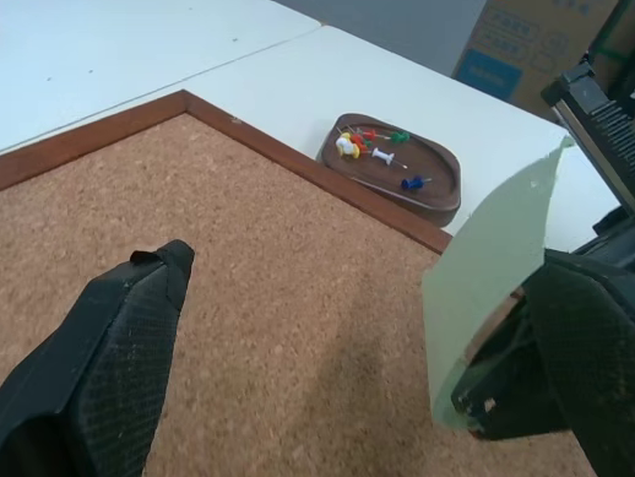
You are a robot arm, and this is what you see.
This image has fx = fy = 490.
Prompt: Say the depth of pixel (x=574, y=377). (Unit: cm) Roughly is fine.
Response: 8 cm

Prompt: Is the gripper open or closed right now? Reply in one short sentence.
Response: The gripper is open.

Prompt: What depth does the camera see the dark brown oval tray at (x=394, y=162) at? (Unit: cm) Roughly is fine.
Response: 30 cm

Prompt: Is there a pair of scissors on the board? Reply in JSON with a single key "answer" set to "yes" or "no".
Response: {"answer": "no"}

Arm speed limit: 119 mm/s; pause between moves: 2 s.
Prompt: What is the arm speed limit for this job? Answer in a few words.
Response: 119 mm/s

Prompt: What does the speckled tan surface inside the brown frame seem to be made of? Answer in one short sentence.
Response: It seems to be made of cork.

